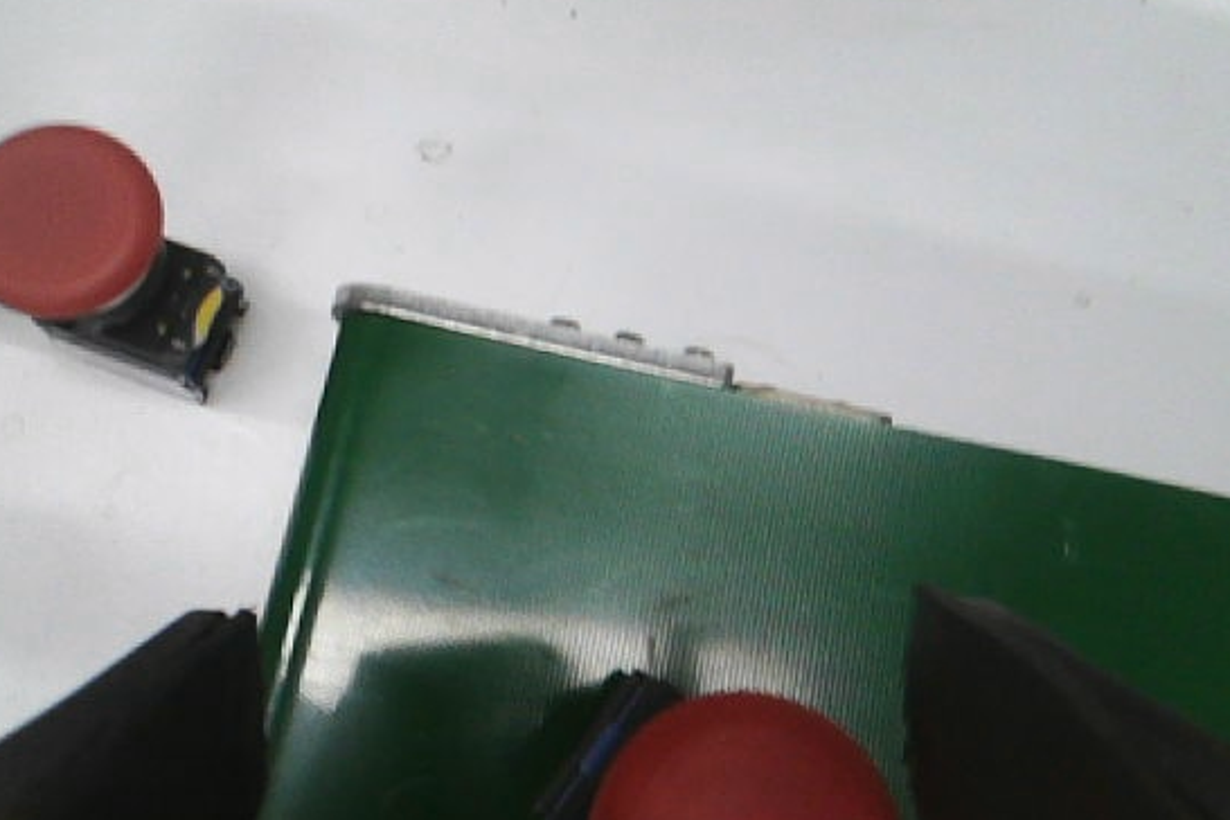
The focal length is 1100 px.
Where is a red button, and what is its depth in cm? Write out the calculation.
Position in the image: (57, 206)
Edge pixels: (58, 125), (58, 318)
Size in the image = 318 - 125 = 193 px
True size ≈ 3.9 cm
Distance from the camera = focal length · true size / size in the image = 1100 · 3.9 / 193 = 22.2 cm
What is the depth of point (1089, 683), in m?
0.090
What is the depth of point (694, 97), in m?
0.310
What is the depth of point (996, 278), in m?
0.303
